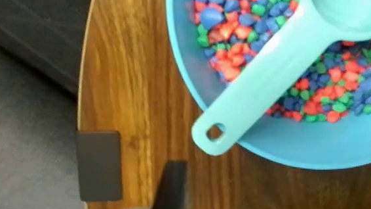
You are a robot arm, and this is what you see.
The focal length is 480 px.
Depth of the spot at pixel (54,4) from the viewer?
129.1 cm
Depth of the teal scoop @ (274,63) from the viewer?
23.2 cm
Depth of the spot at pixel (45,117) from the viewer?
105.6 cm
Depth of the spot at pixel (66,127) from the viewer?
107.7 cm
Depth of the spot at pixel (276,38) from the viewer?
23.0 cm
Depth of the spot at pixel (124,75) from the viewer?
29.9 cm
